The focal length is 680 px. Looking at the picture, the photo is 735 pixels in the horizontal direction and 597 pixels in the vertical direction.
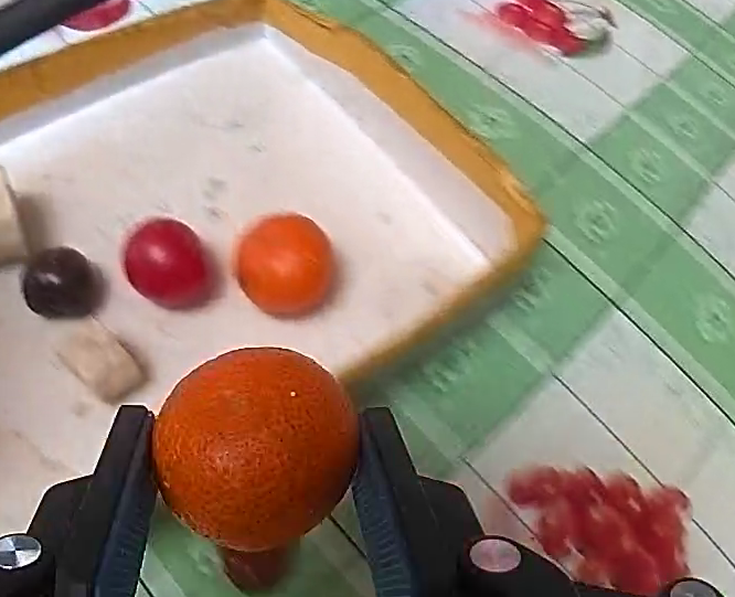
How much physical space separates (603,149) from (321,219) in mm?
145

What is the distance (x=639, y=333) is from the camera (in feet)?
0.85

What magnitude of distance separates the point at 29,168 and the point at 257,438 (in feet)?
0.71

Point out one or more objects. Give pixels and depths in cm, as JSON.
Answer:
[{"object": "fruit-print tablecloth", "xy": [637, 286], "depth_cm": 27.0}]

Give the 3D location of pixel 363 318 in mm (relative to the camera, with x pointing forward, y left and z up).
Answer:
(245, 1, -7)

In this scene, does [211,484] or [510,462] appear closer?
[211,484]

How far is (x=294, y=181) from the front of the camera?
27.4 centimetres

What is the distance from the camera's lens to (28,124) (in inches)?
10.53

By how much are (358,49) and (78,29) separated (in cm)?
16.0

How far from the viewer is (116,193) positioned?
0.26 metres

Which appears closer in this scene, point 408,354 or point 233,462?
point 233,462

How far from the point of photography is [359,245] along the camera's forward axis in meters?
0.26

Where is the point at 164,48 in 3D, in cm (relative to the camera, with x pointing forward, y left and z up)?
(28.8, 9.1, 11.6)

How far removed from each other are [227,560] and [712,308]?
0.719 ft

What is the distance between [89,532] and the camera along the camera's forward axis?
8.1 cm

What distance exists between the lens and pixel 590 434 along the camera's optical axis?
0.23 meters

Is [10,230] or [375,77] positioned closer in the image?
[10,230]

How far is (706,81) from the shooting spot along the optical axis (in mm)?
357
